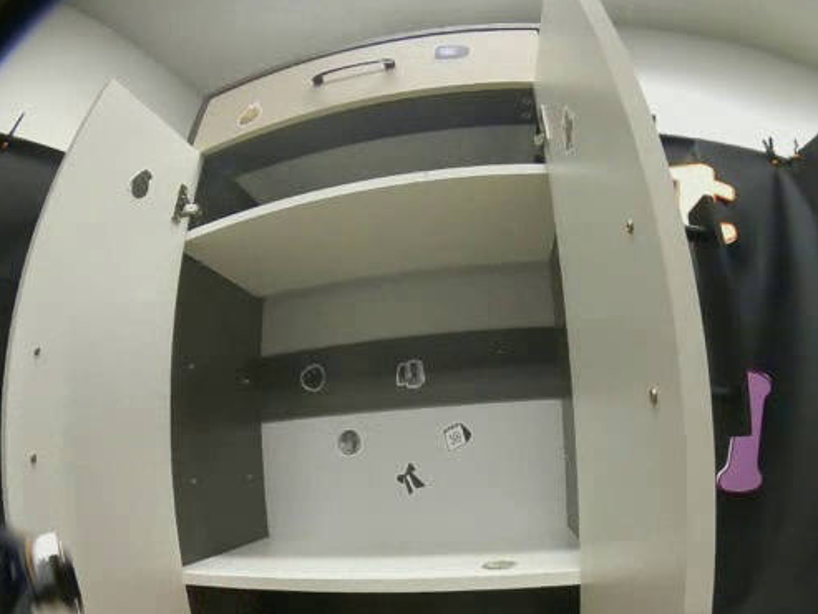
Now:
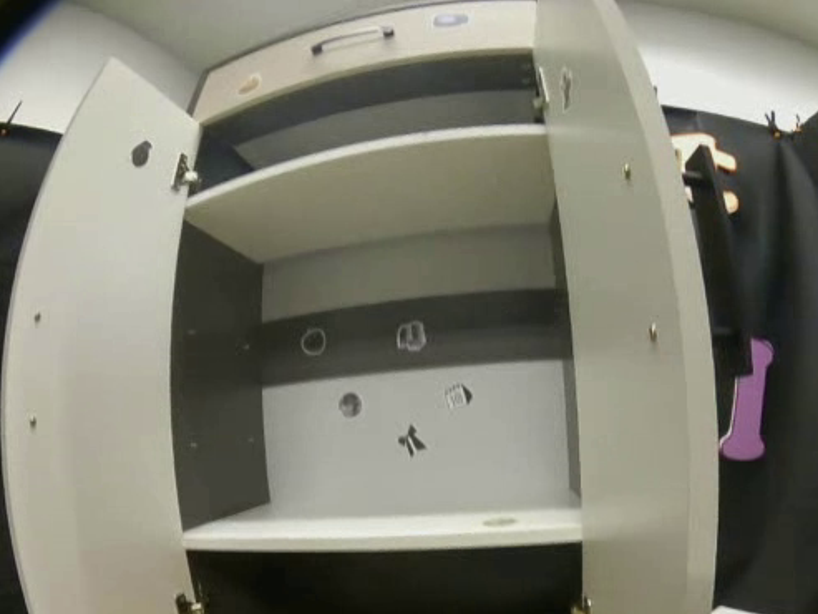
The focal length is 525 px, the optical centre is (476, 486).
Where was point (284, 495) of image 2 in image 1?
[283, 532]
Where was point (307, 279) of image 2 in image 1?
[307, 315]
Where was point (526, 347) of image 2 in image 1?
[525, 386]
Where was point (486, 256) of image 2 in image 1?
[486, 293]
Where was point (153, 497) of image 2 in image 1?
[152, 529]
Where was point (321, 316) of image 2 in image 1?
[320, 352]
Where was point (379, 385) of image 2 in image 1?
[377, 423]
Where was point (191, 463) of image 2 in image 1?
[190, 499]
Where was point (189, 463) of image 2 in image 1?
[188, 499]
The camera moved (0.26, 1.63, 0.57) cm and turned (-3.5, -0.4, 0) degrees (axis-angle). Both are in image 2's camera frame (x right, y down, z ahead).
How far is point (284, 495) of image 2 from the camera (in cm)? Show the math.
Match in image 1: (283, 532)
Lens distortion: too large to triangulate
Depth ≈ 88.8 cm
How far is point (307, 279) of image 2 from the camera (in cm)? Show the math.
Match in image 1: (307, 315)
Lens distortion: too large to triangulate
Depth ≈ 81.6 cm
